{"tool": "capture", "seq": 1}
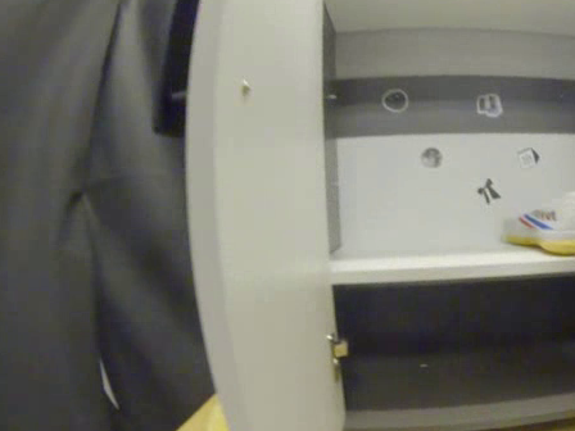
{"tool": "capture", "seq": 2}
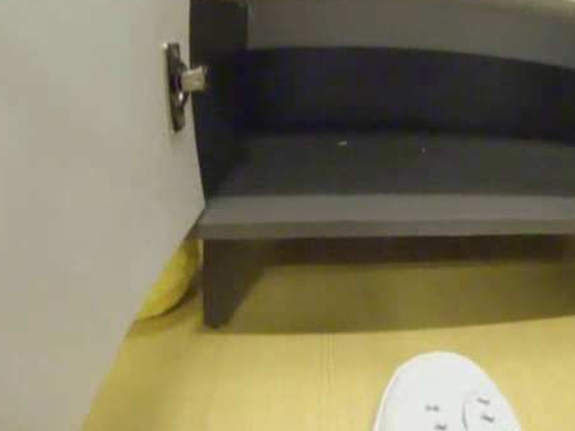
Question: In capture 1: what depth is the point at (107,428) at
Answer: Roughly 0.832 metres from the viewpoint.

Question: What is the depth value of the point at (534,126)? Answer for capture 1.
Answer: About 0.626 metres from the camera.

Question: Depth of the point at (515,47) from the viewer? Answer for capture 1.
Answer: I'd say 0.625 metres.

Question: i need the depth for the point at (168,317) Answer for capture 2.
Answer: 0.376 metres or so.

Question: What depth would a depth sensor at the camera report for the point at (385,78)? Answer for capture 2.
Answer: Around 0.473 metres.

